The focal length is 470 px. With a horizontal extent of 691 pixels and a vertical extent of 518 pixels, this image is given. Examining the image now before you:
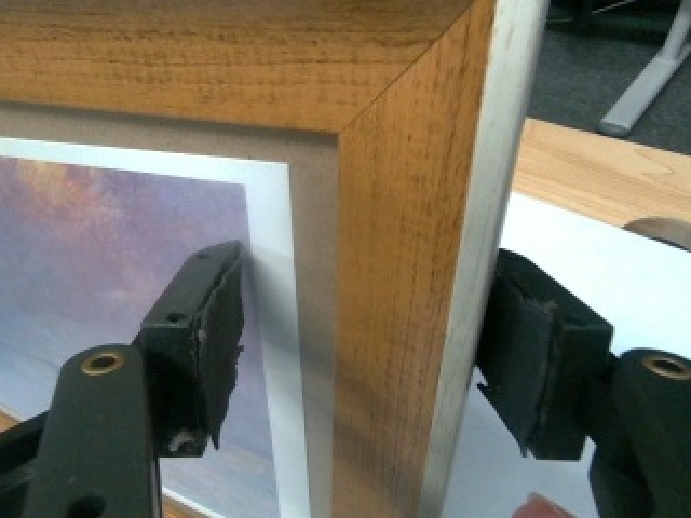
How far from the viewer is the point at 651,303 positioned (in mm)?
231

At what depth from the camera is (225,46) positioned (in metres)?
0.07

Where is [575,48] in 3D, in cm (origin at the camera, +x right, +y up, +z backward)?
(70.7, 65.3, -150.8)

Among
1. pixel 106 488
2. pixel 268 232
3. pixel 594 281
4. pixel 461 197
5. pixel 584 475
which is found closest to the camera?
pixel 106 488

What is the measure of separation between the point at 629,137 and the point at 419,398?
1.38 m

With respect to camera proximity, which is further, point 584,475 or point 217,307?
point 584,475

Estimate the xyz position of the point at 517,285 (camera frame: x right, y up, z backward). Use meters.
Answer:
(0.028, -0.004, -0.080)

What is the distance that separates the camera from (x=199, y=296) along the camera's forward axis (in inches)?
2.89

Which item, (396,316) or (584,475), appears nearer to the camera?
(396,316)

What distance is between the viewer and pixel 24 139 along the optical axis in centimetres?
10.2

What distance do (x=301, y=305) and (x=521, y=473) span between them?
14.7 cm

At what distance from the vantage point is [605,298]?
0.23 m

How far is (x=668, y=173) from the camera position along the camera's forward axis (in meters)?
0.31

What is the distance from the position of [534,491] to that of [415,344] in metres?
0.14

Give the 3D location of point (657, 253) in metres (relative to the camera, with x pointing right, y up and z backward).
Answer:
(0.156, 0.003, -0.248)

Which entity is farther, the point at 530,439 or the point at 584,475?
the point at 584,475

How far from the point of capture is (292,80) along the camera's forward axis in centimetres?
6.8

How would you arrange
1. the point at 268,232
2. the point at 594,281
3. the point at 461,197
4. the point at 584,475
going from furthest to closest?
the point at 594,281, the point at 584,475, the point at 268,232, the point at 461,197

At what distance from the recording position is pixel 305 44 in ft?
0.21

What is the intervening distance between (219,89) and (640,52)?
1729mm

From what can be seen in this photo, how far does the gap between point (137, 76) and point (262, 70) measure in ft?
0.08

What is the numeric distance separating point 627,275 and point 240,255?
219mm

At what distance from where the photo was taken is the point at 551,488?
185 mm
